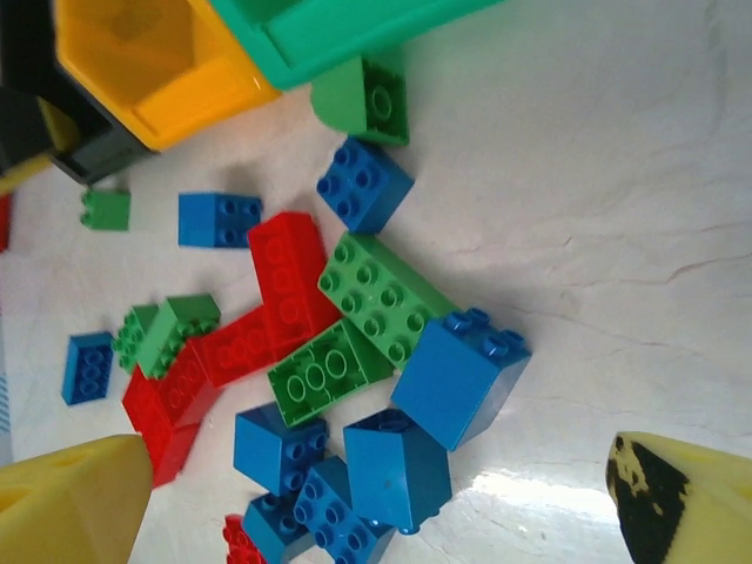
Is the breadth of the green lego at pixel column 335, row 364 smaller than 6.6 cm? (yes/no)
Yes
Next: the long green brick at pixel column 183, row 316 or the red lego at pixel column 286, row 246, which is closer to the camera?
The red lego
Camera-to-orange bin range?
29.0 cm
